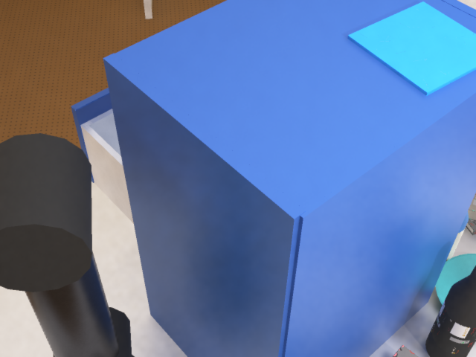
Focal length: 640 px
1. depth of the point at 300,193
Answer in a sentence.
The point at 300,193 appears at a camera distance of 50 centimetres.
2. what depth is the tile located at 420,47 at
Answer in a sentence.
As far as I can tell, the tile located at 420,47 is 63 centimetres from the camera.
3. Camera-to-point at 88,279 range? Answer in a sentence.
The distance between the lens and the point at 88,279 is 63 centimetres.
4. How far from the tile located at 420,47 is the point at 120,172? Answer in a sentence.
The segment joining the point at 120,172 and the tile located at 420,47 has a length of 40 centimetres.
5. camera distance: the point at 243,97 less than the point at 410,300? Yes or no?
yes
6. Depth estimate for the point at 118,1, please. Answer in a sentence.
The estimated depth of the point at 118,1 from the camera is 313 centimetres.
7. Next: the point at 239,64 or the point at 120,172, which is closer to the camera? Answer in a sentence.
Of the point at 239,64 and the point at 120,172, the camera is closer to the point at 239,64.
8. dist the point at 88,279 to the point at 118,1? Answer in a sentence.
The distance separating the point at 88,279 and the point at 118,1 is roughly 272 centimetres.
